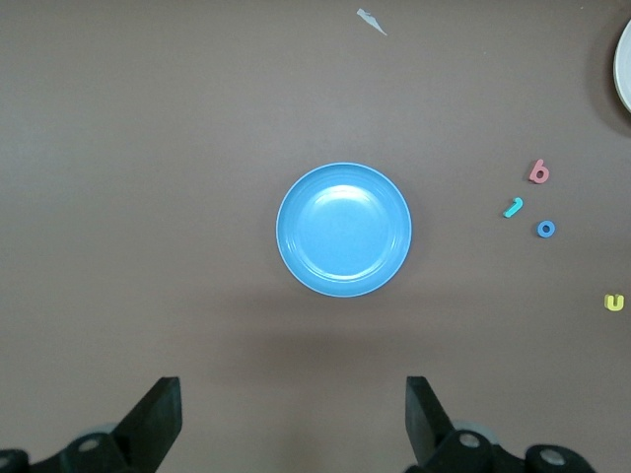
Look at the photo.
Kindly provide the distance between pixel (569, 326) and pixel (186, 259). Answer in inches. 23.7 inches
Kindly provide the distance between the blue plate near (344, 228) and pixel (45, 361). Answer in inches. 21.2 inches
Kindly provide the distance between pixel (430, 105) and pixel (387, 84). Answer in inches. 2.7 inches
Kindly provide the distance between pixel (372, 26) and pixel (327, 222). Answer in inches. 11.5 inches
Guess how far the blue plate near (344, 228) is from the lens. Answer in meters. 0.574 meters
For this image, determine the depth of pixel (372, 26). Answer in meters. 0.551 meters
